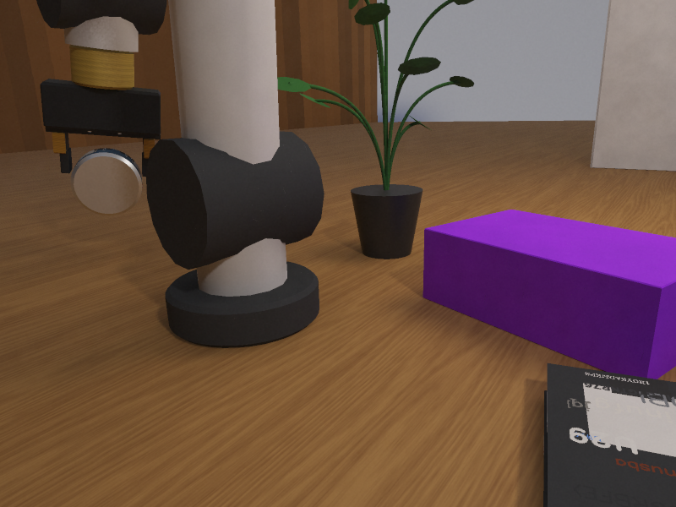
I'd like to know which is nearer the camera: the point at [198, 7] or the can seen at [106, 182].
=> the point at [198, 7]
Based on this photo, what's the distance between the box seen at [561, 286] and the can seen at [106, 182] in centimetres?
=> about 55.2 cm
From the camera, how far is the box seen at [561, 286] in centimetres?
=> about 36.5 cm
How far is the point at [346, 179] from me, looking through this camera in centimetres?
=> about 129.5 cm
